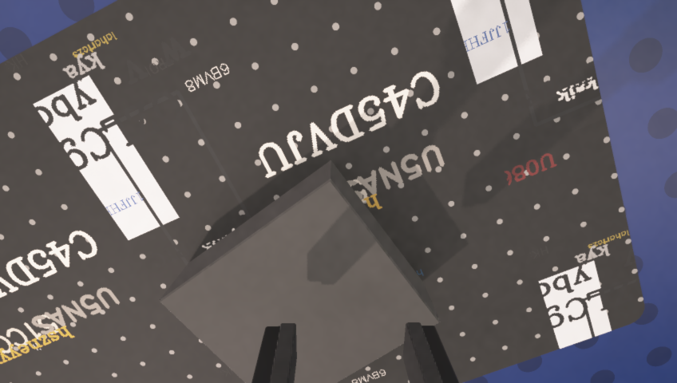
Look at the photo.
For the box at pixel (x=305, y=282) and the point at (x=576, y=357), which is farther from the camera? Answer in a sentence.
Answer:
From the camera's viewpoint, the farther of the box at pixel (x=305, y=282) and the point at (x=576, y=357) is the point at (x=576, y=357).
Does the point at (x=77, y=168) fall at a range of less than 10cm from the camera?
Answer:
No.
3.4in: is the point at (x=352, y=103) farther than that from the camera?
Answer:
Yes.
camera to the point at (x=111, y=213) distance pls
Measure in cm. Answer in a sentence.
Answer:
Seen from the camera, the point at (x=111, y=213) lies at a depth of 19.4cm.
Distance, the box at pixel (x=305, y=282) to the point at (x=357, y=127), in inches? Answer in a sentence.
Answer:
distance from the box at pixel (x=305, y=282) to the point at (x=357, y=127) is roughly 3.2in
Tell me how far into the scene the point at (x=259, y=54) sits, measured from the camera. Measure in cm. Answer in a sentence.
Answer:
The point at (x=259, y=54) has a depth from the camera of 17.0cm.
